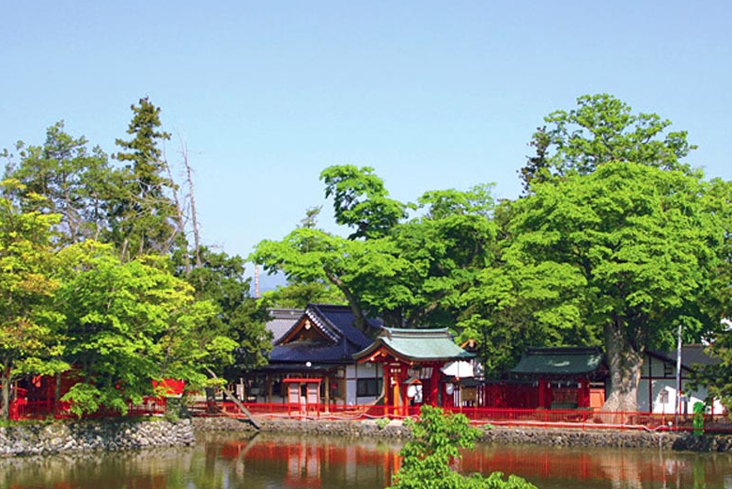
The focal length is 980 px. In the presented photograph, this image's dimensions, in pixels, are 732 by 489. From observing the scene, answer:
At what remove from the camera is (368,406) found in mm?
48211

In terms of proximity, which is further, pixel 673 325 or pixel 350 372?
pixel 350 372

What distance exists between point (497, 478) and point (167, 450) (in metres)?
28.7

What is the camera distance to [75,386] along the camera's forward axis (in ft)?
128

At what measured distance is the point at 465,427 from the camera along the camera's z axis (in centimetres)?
1561

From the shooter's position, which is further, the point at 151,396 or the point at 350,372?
the point at 350,372

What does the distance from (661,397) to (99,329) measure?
25275 mm

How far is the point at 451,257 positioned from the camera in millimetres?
53369

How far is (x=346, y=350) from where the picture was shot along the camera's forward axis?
5212 centimetres

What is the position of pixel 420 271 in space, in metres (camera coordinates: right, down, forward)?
(2.82, 1.38, 50.44)

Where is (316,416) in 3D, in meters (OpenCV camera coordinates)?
(-2.44, 8.41, 48.05)

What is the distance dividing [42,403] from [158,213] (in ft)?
82.3

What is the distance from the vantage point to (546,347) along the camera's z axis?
4769cm

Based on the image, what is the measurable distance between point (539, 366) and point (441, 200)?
11781 mm

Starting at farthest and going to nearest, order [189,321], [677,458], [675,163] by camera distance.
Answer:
[675,163] > [189,321] > [677,458]

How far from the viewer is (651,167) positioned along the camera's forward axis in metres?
44.5

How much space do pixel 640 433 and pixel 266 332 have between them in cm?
1941

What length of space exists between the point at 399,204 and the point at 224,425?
15.2 m

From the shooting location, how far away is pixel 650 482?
99.6 ft

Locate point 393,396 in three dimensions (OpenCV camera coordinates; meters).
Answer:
(1.36, 7.55, 48.62)

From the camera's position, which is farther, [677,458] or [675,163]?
[675,163]

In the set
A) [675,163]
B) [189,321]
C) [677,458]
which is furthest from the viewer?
[675,163]

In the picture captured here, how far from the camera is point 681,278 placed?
4009 centimetres
